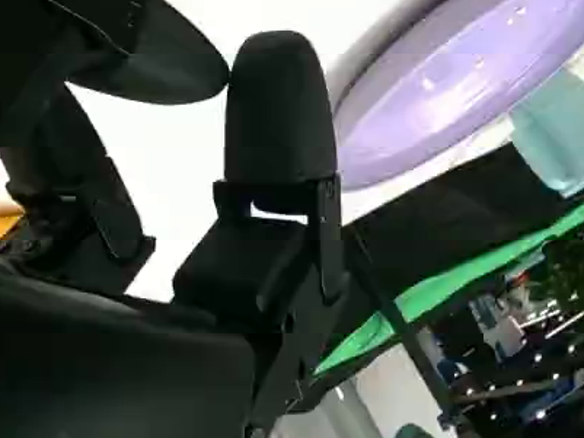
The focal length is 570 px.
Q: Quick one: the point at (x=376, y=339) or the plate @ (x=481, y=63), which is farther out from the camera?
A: the point at (x=376, y=339)
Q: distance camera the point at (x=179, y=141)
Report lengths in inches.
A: 10.1 in
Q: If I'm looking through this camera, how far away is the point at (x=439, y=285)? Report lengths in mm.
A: 1028 mm
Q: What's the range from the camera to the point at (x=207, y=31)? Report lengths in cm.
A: 19.7 cm
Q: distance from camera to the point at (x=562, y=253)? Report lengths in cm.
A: 438.3 cm
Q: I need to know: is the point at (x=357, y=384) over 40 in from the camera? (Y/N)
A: Y
